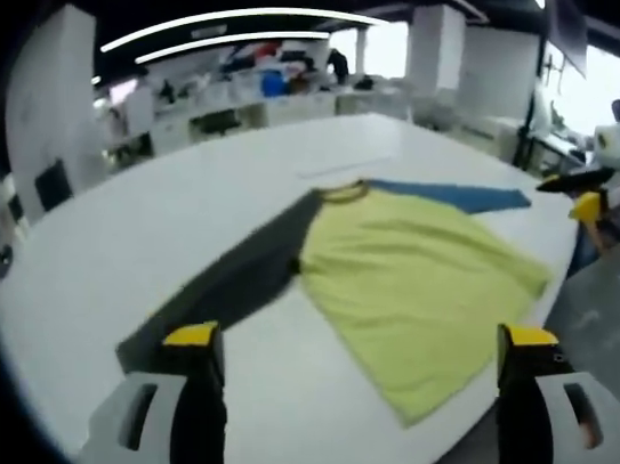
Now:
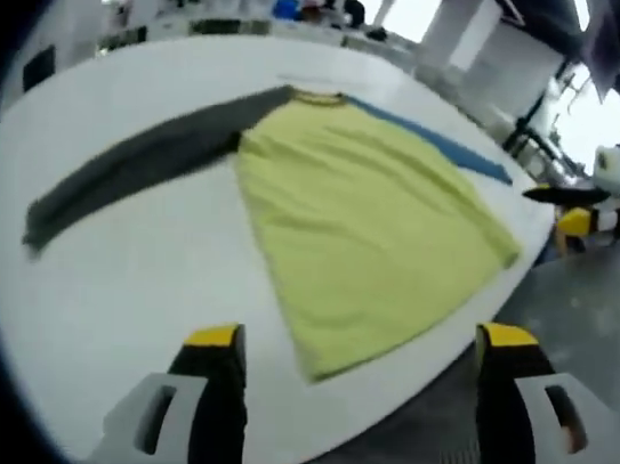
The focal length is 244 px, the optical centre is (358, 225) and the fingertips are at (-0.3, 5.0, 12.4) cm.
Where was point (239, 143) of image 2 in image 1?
[300, 267]
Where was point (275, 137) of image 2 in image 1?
[325, 252]
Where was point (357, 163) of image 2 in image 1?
[398, 253]
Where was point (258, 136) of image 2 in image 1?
[311, 256]
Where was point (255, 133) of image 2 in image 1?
[307, 254]
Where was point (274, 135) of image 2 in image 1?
[323, 250]
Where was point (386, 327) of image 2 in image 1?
[449, 380]
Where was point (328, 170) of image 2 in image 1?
[378, 269]
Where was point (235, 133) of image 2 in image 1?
[293, 259]
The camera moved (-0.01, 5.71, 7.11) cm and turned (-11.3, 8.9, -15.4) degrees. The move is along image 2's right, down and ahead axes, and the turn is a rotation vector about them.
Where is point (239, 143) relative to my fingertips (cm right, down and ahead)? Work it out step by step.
Match in image 1: (300, 267)
Lens distortion: too large to triangulate
Depth by eye ≈ 23.9 cm
Right of the camera ≈ -13.4 cm
Down from the camera ≈ -9.3 cm
From the fingertips = (right, down, depth) - fingertips = (-13.4, -9.3, 23.9) - (-0.3, 5.0, 12.4) = (-13.1, -14.3, 11.5) cm
Is that point where the fingertips would close? no
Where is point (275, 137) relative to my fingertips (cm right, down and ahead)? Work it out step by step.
Match in image 1: (325, 252)
Lens distortion: too large to triangulate
Depth by eye ≈ 26.9 cm
Right of the camera ≈ -10.0 cm
Down from the camera ≈ -10.7 cm
From the fingertips = (right, down, depth) - fingertips = (-10.0, -10.7, 26.9) - (-0.3, 5.0, 12.4) = (-9.7, -15.7, 14.5) cm
Is that point where the fingertips would close? no
